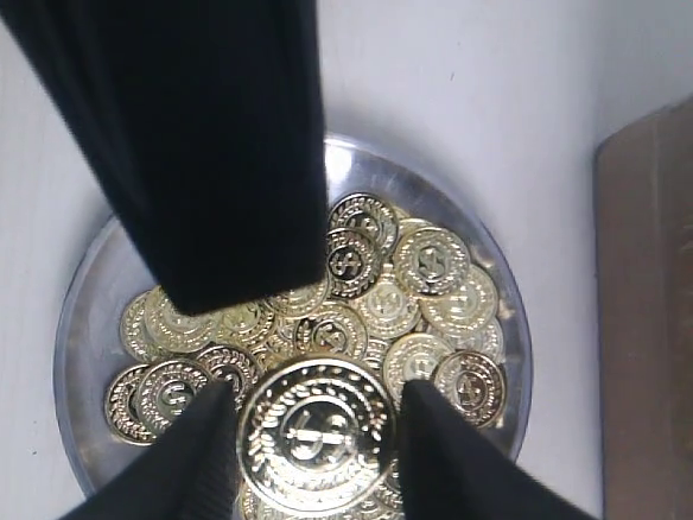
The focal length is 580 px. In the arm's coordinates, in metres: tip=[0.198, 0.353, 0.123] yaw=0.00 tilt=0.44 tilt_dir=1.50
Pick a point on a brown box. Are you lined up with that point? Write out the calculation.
Brown box: at (646, 344)
Spot straight below the gripper: (319, 425)
Error right in the image ≈ 0.137 m
Error up in the image ≈ 0.012 m
Image right, in the arm's axes = (cos(yaw), sin(yaw)) = (cos(0.00), sin(0.00)) = (1.000, 0.000)
Image up, in the arm's axes = (-sin(yaw), cos(yaw)) = (0.000, 1.000)
Move = error right · image right + error up · image up = 0.137 · (1.000, 0.000) + 0.012 · (0.000, 1.000) = (0.137, 0.012) m
Target = tip + move = (0.198, 0.353) + (0.137, 0.012) = (0.335, 0.365) m
Length of the move = √(0.137² + 0.012²) = 0.138 m
Lined up (within 0.02 m)? 0.138 ≥ 0.02, so no
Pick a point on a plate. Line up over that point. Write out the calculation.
Plate: at (78, 356)
Spot straight below the gripper: (319, 425)
Error right in the image ≈ -0.093 m
Error up in the image ≈ 0.002 m
Image right, in the arm's axes = (cos(yaw), sin(yaw)) = (cos(0.00), sin(0.00)) = (1.000, 0.000)
Image up, in the arm's axes = (-sin(yaw), cos(yaw)) = (0.000, 1.000)
Move = error right · image right + error up · image up = -0.093 · (1.000, 0.000) + 0.002 · (0.000, 1.000) = (-0.093, 0.002) m
Target = tip + move = (0.198, 0.353) + (-0.093, 0.002) = (0.105, 0.355) m
Length of the move = √((-0.093)² + 0.002²) = 0.093 m
Lined up before the move (within 0.02 m)? 0.093 ≥ 0.02, so no
